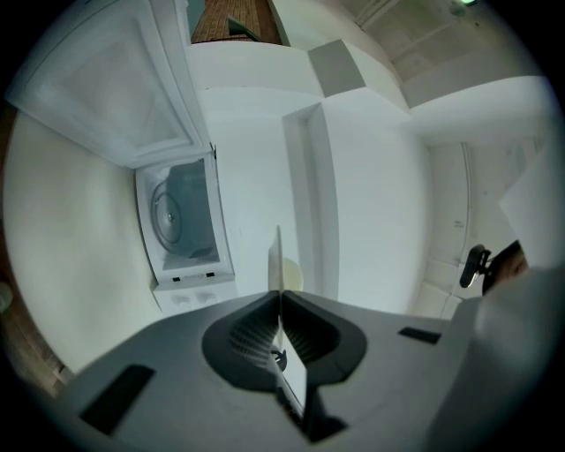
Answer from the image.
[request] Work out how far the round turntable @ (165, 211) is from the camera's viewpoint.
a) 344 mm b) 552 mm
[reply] a
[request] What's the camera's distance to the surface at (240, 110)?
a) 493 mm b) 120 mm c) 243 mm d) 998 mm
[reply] a
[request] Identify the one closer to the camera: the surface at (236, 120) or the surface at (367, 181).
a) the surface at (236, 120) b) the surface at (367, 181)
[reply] a
